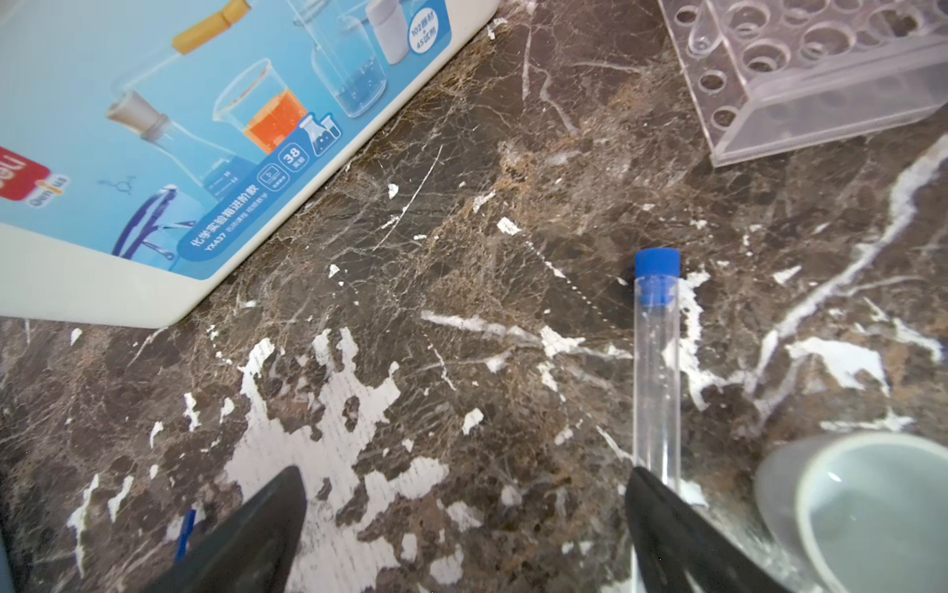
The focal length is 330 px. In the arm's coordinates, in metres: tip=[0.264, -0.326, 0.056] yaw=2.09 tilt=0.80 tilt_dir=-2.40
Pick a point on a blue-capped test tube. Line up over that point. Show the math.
Blue-capped test tube: at (656, 400)
Where the gripper would land: (484, 463)
Offset right in the image ≈ 0.069 m
Offset up in the image ≈ 0.023 m
Image right, in the arm's axes = (cos(yaw), sin(yaw)) = (cos(2.09), sin(2.09)) = (-0.496, 0.868)
Image up, in the arm's axes = (-sin(yaw), cos(yaw)) = (-0.868, -0.496)
Move = offset right * image right + offset up * image up = 0.069 * (-0.496, 0.868) + 0.023 * (-0.868, -0.496) = (-0.054, 0.048) m
Target = tip + move = (0.264, -0.326) + (-0.054, 0.048) = (0.210, -0.278) m
Length of the move = sqrt((-0.054)^2 + 0.048^2) = 0.072 m
Lined up before moving (within 0.02 m)? 0.072 >= 0.02, so no
